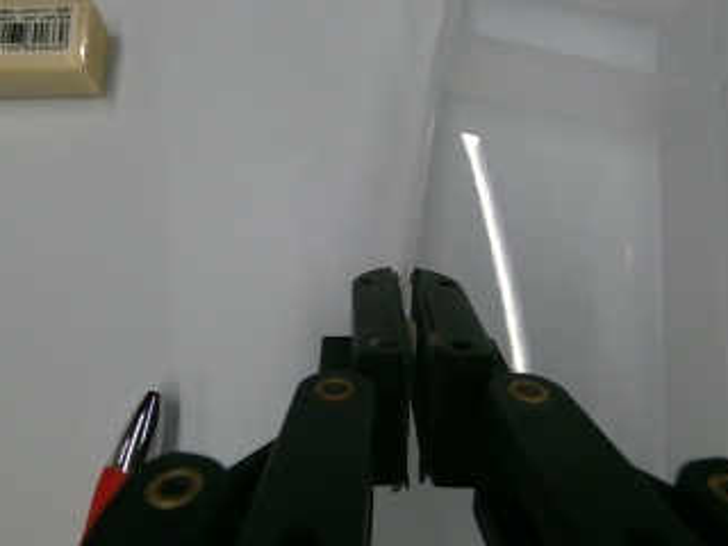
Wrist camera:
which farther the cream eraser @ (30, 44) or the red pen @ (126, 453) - The cream eraser
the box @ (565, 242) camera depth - 0.13 m
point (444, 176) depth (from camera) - 0.13 m
